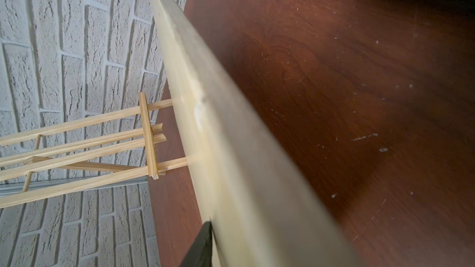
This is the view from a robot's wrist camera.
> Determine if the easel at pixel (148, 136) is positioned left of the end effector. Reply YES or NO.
YES
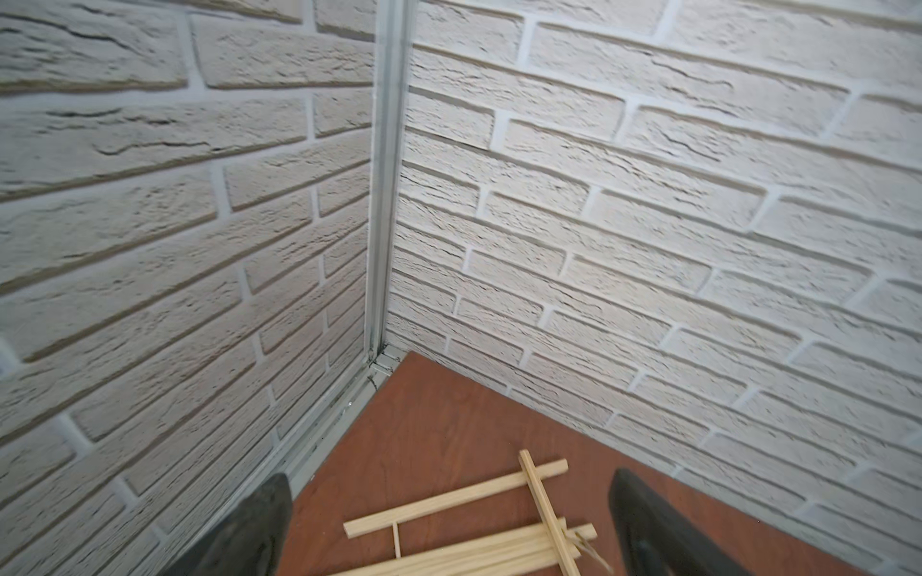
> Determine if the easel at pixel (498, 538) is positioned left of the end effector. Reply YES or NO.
NO
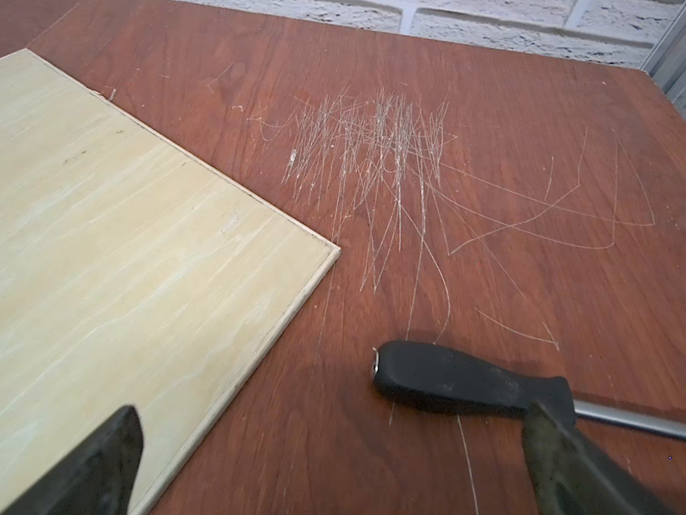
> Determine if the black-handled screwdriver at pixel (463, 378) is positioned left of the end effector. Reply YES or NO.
NO
